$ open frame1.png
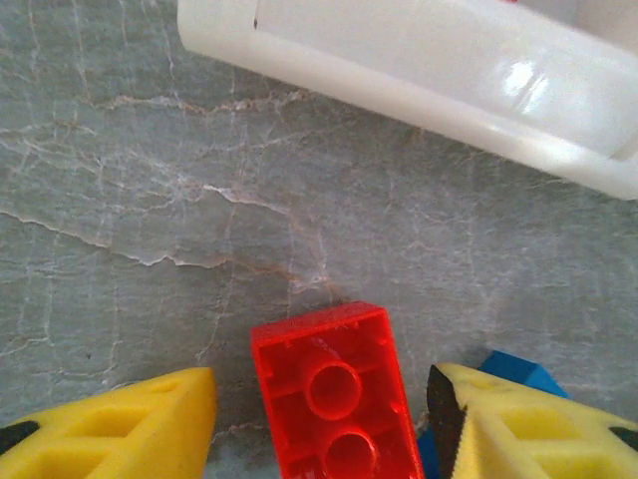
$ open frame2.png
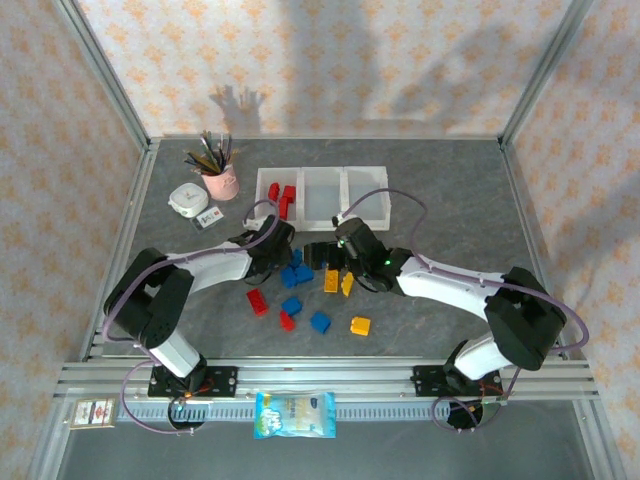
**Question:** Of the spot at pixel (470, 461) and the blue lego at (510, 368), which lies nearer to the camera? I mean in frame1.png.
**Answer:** the spot at pixel (470, 461)

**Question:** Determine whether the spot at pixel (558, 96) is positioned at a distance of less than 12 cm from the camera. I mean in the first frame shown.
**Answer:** yes

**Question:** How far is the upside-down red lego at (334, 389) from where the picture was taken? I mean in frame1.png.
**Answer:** 9.1 cm

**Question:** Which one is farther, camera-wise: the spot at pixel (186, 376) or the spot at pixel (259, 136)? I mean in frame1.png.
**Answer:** the spot at pixel (259, 136)

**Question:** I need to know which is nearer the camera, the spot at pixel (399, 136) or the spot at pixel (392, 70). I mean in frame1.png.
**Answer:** the spot at pixel (392, 70)

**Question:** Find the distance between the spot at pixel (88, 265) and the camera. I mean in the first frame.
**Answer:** 10.1 cm

